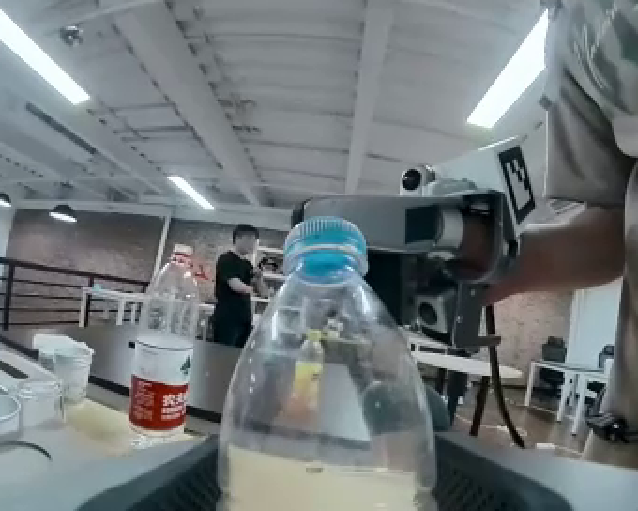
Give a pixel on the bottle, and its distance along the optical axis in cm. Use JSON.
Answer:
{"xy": [323, 444], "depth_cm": 6.2}

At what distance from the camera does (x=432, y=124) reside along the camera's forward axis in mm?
2689

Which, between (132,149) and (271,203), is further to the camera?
(271,203)

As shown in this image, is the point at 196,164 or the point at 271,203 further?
the point at 271,203

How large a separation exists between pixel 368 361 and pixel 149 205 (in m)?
5.760

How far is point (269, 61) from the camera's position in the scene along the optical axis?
7.475 ft

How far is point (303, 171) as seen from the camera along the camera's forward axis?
4.196m

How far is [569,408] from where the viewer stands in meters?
3.017

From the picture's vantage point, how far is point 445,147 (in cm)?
297.0

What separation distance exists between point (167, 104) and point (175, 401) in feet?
11.588

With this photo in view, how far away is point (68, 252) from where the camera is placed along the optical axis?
4501 millimetres

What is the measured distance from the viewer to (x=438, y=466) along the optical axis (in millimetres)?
67

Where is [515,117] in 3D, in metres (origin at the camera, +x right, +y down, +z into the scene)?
(1.790, -1.325, 2.234)

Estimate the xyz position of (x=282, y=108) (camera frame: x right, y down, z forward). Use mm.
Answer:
(-383, -1584, 2899)

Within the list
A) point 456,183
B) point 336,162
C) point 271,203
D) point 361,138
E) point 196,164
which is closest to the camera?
point 456,183

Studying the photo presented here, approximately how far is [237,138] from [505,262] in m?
3.807

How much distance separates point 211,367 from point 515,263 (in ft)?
3.080

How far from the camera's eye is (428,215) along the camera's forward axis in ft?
0.532
